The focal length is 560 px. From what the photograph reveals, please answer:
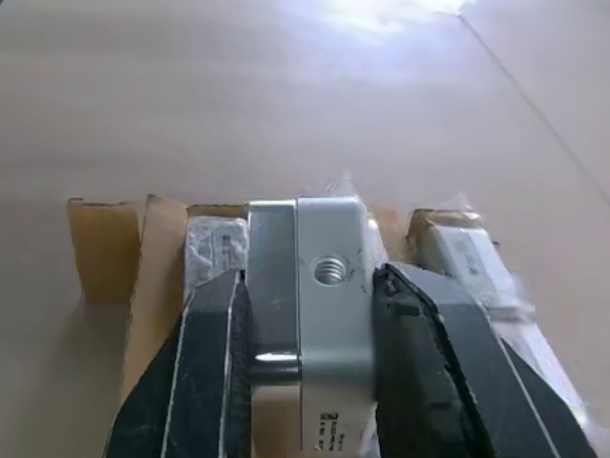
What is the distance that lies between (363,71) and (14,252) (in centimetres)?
26.8

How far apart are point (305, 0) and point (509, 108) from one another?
0.689 feet

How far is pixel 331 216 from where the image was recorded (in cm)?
10.6

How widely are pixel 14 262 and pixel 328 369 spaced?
19.1 cm

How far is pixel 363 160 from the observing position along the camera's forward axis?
31.7 cm

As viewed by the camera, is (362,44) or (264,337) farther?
(362,44)

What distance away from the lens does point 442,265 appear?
203 mm

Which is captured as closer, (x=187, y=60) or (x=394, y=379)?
(x=394, y=379)

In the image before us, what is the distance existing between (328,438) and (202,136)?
0.801 ft

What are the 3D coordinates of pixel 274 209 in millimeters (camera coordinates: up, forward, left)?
(4, 110, 6)

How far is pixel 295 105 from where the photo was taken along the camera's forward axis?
0.353m

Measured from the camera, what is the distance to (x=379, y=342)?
86mm

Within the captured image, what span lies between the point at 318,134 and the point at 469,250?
149 mm

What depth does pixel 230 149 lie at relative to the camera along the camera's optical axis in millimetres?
310

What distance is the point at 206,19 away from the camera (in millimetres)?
437

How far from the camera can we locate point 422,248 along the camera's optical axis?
21.5 centimetres

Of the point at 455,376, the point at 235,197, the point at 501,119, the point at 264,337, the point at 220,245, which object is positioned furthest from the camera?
the point at 501,119

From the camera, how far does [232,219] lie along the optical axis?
0.191 m

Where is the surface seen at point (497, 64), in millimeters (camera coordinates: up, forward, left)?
(125, 439, -145)

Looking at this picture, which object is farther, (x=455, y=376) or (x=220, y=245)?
(x=220, y=245)

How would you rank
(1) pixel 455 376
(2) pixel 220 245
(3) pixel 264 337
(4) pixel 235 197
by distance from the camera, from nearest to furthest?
(1) pixel 455 376
(3) pixel 264 337
(2) pixel 220 245
(4) pixel 235 197

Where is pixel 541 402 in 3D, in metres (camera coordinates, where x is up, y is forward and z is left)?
(-0.019, 0.063, -0.026)

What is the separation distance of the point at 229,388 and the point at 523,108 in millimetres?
370
